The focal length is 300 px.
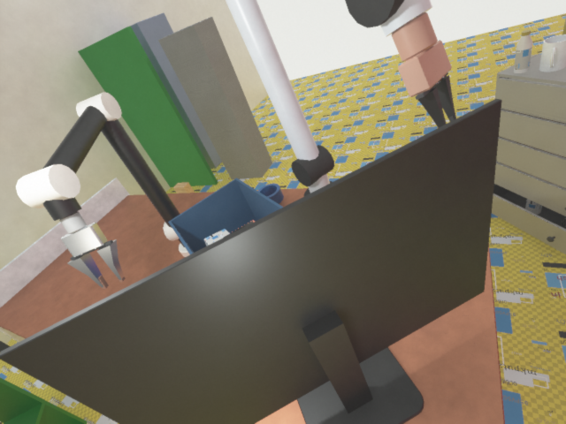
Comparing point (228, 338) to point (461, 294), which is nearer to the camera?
point (228, 338)

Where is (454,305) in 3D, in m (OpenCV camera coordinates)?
(0.316, 0.172, 0.558)

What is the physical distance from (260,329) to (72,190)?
0.542 metres

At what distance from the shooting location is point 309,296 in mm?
412

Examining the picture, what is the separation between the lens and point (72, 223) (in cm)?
67.0

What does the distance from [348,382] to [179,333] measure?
310mm

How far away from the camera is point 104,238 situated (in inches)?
28.05

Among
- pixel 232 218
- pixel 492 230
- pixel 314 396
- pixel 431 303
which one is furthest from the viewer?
pixel 492 230

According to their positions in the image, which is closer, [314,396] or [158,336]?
[158,336]

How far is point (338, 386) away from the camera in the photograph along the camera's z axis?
1.665 ft

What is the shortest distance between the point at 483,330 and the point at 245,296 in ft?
1.746

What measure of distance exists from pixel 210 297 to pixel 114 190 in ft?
5.505

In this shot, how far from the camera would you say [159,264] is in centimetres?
116.8

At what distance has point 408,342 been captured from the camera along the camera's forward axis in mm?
646

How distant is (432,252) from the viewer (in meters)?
0.455

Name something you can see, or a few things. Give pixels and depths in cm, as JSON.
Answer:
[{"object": "monitor", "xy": [287, 288], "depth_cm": 39.0}]

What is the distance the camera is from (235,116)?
2.573 metres

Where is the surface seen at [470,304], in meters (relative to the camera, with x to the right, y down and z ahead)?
(0.412, 0.203, 0.663)
